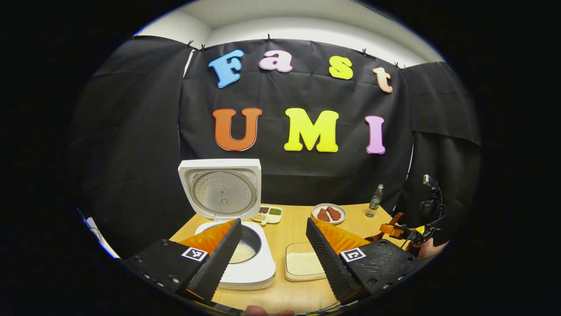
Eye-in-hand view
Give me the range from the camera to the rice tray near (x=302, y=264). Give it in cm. about 33.3 cm
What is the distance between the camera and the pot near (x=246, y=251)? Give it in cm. about 35.1 cm
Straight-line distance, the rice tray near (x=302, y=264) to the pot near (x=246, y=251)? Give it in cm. about 19.1 cm
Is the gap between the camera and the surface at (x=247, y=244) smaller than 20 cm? no
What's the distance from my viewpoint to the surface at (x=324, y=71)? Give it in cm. about 67.2 cm
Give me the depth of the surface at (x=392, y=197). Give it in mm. about 801 mm
